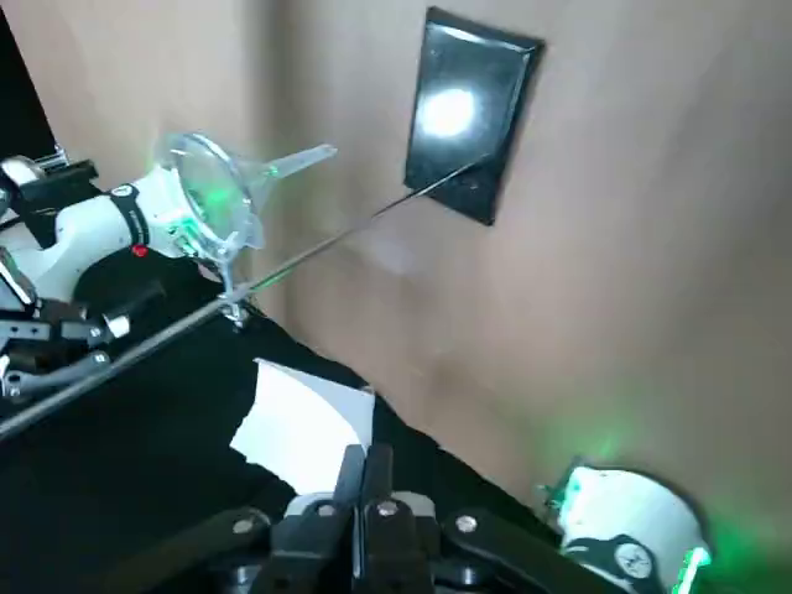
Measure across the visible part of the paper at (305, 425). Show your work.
Real size ~ 3.8 cm
Opposite edges: (288, 481), (320, 378)
Size in the image = sqrt((320 - 288)**2 + (481 - 378)**2) = 108 px
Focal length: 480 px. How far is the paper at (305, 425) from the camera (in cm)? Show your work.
Distance = focal length * real size / size in the image = 480 * 3.8 / 108 = 16.9 cm
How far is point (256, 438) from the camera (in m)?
0.184
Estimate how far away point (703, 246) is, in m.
0.447
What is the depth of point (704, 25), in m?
0.368
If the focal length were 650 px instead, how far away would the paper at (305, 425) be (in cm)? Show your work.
Distance = focal length * real size / size in the image = 650 * 3.8 / 108 = 22.9 cm
